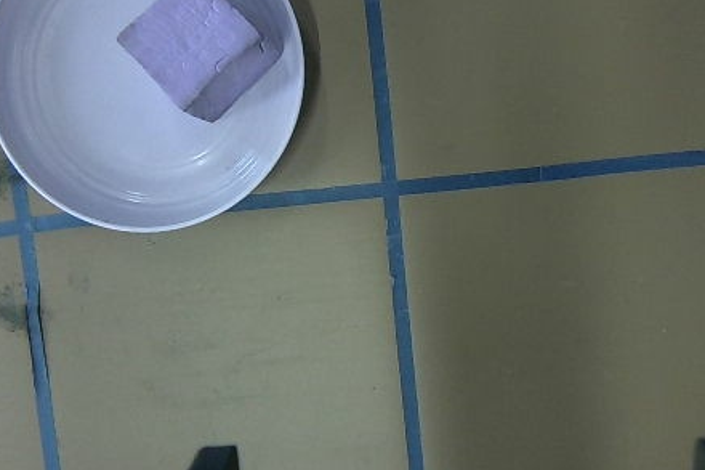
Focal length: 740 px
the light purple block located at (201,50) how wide 7.0 centimetres
